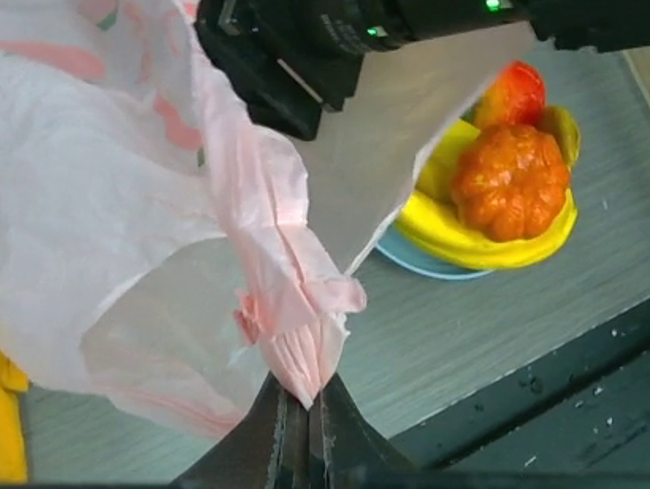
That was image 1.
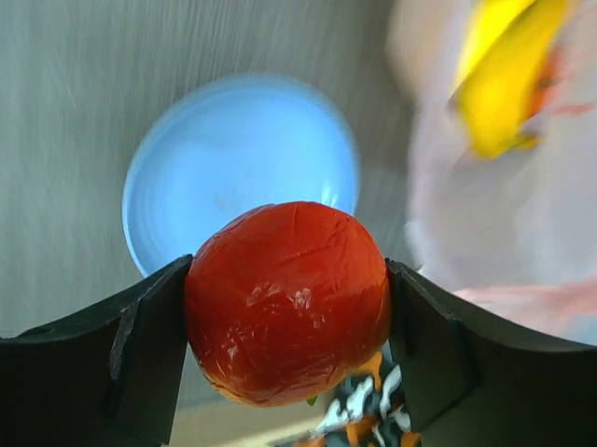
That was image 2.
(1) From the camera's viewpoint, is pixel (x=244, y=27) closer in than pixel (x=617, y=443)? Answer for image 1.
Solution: Yes
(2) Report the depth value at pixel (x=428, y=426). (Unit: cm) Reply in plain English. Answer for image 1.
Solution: Somewhere near 50.1 cm.
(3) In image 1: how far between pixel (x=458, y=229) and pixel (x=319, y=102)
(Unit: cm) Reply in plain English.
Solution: Close to 16.8 cm.
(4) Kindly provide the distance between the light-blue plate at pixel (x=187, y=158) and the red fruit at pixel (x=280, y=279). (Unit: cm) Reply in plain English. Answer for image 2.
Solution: Straight line: 21.0 cm.
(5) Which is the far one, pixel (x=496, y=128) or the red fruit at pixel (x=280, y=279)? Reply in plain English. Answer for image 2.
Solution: Pixel (x=496, y=128) is deeper.
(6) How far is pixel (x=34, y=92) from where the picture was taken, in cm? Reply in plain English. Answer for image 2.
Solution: 23.1 cm.
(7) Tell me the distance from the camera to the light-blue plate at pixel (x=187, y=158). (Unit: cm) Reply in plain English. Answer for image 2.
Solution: 28.4 cm from the camera.
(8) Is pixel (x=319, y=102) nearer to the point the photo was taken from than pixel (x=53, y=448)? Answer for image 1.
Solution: Yes
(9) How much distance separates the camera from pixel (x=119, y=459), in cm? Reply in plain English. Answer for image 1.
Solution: It's 41.8 cm away.
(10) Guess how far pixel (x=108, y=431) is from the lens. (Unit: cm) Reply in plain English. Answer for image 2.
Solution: The camera is 7.8 cm from pixel (x=108, y=431).
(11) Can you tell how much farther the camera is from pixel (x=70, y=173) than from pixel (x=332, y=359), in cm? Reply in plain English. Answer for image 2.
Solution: 15.1 cm more distance.
